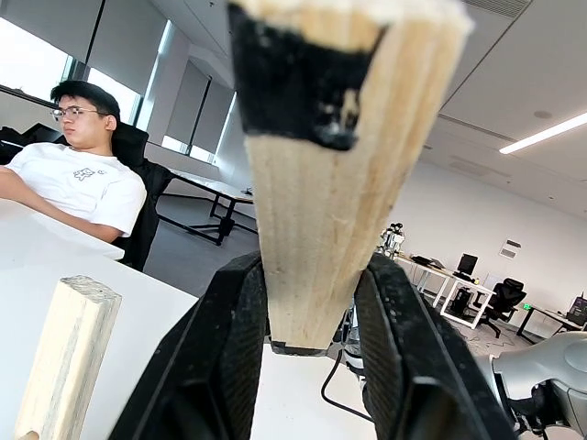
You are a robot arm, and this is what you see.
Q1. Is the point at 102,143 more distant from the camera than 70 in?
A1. No

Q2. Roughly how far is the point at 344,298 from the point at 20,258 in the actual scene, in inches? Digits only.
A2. 30.7

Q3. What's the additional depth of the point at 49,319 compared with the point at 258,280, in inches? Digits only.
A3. 3.8

